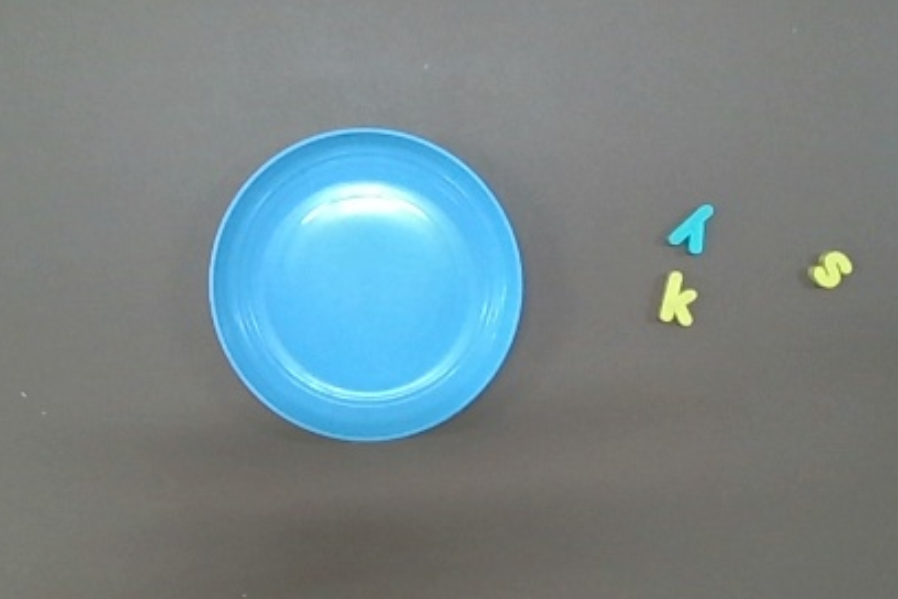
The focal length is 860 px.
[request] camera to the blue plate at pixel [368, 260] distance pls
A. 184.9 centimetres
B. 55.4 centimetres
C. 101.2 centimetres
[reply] B
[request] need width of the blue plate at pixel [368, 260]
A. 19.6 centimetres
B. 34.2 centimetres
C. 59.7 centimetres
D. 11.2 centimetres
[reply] A
